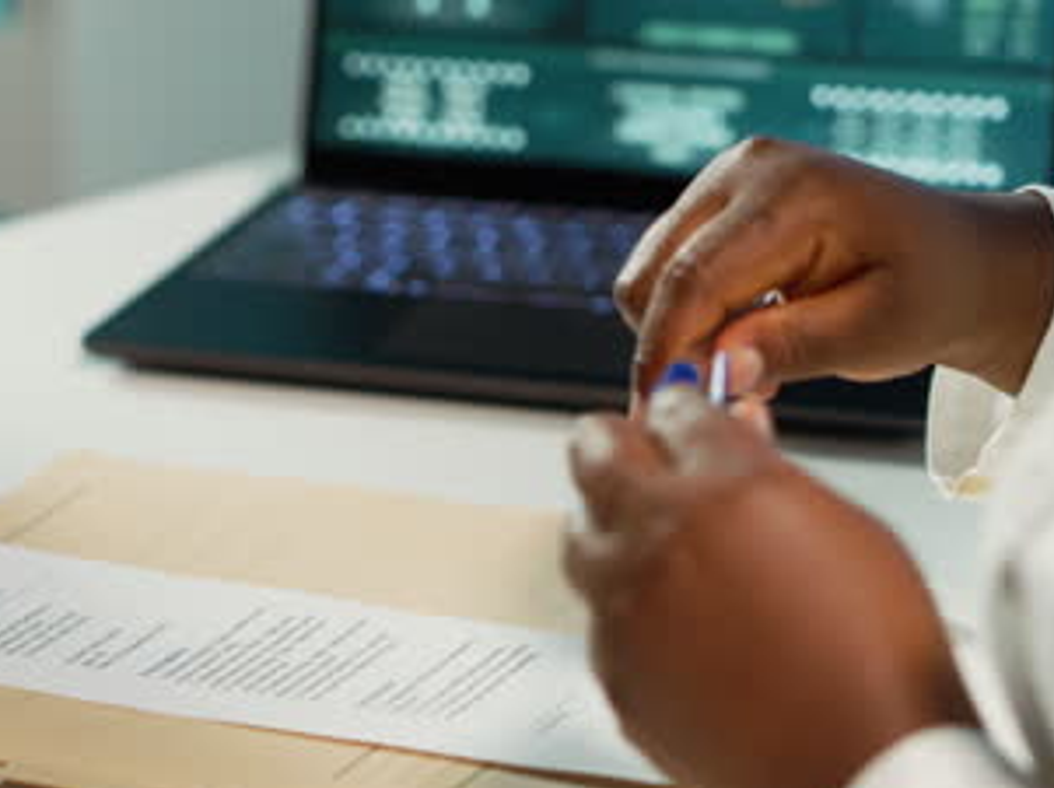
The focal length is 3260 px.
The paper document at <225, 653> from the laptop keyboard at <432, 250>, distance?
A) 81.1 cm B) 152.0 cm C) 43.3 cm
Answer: C
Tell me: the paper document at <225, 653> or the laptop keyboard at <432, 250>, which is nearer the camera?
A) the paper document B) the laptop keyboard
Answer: A
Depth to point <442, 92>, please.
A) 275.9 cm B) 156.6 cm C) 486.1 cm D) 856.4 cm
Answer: B
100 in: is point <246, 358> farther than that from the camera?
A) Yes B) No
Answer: B
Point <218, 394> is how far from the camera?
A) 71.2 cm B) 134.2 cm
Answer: B
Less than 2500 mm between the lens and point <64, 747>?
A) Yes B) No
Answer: A
